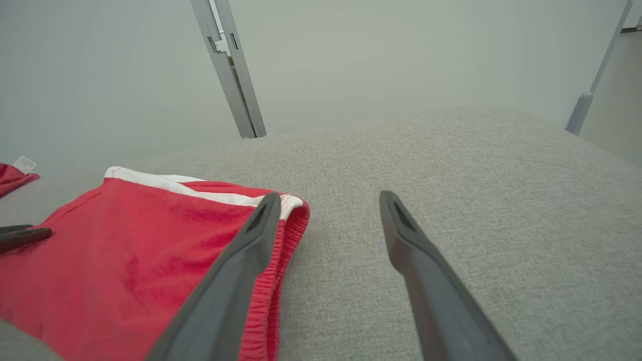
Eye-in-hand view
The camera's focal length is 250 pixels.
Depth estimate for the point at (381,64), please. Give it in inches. 24.6 in
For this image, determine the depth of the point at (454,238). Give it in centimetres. 19.3 cm
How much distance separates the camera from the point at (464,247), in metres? 0.186 m
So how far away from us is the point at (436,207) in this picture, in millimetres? 222 mm
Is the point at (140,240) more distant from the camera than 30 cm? no
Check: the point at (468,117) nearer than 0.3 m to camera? no
